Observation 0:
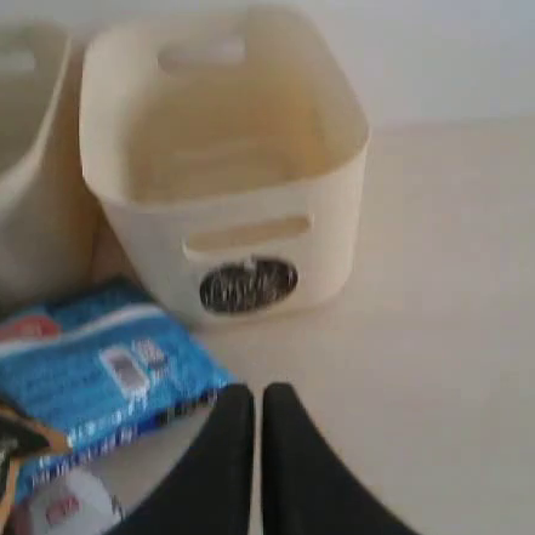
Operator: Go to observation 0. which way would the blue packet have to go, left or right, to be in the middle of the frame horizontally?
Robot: right
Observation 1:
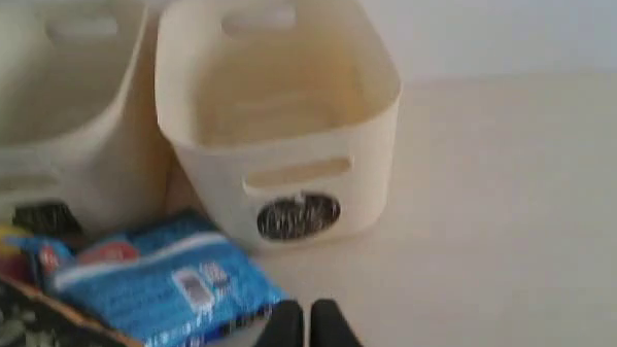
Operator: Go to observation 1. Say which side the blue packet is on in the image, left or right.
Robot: left
